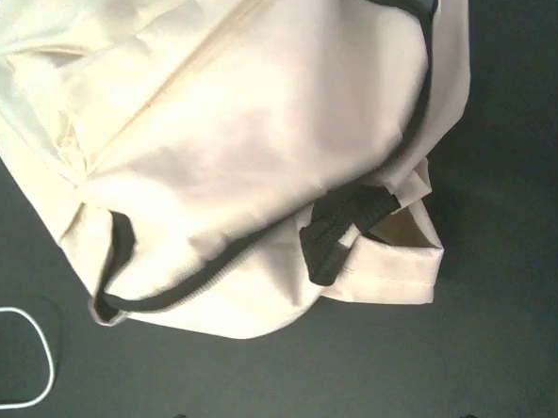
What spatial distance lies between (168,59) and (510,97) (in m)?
0.235

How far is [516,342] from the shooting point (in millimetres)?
248

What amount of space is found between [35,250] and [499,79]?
0.437m

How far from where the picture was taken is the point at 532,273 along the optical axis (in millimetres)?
251

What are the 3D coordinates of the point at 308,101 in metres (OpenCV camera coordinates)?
(0.014, -0.048, 0.180)

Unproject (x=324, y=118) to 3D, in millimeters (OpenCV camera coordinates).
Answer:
(20, -39, 176)

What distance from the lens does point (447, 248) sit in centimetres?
27.4

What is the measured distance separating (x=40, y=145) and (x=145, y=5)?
132 mm

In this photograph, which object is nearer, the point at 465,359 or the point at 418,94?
the point at 418,94

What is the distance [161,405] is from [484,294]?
26.3cm

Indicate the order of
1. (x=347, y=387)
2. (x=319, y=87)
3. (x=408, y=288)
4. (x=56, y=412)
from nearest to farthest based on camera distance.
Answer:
(x=319, y=87), (x=408, y=288), (x=347, y=387), (x=56, y=412)

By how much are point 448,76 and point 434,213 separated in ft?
0.354

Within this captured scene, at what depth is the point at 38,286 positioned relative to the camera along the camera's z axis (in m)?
0.407

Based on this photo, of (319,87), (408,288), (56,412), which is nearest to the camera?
(319,87)

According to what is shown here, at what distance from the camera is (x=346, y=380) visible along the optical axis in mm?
284

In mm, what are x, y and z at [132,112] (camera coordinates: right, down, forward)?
(-93, -62, 271)

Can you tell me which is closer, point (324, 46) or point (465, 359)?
point (324, 46)

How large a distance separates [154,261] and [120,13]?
218 mm

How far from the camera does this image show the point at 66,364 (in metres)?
0.378

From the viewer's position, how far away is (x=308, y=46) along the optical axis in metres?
0.196

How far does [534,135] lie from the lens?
0.868 ft

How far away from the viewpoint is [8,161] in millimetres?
371

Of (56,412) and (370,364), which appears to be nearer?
(370,364)
